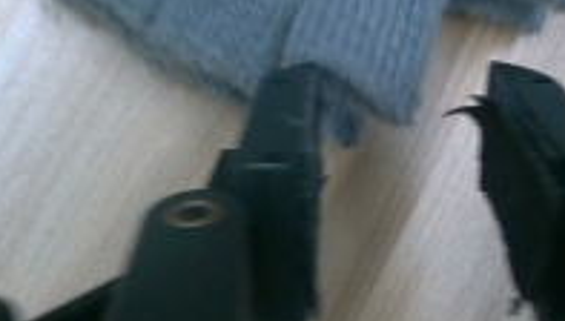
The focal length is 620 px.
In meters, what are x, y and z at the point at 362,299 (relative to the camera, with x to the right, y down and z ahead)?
(0.017, 0.029, 0.130)

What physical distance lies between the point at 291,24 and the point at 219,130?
2.6 centimetres

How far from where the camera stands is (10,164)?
0.426 feet

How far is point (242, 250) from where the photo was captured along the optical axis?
0.070m

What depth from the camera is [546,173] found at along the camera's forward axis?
0.077 metres

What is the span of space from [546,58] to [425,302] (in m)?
0.061

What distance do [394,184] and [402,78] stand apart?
0.028 metres

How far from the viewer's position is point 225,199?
7.8cm

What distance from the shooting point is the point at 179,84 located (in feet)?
0.432

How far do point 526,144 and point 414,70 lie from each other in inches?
1.40

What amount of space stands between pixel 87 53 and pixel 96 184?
0.088ft

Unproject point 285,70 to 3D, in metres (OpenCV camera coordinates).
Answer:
(0.001, -0.015, 0.106)

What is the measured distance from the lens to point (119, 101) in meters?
0.131

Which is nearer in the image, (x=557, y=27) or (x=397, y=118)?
(x=397, y=118)

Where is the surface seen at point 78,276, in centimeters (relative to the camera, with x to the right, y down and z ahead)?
(-3.9, 2.3, 12.9)

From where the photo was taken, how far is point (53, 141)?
0.428 feet

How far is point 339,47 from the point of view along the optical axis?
115 mm

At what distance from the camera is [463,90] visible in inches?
5.25

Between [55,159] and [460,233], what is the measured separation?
84 mm
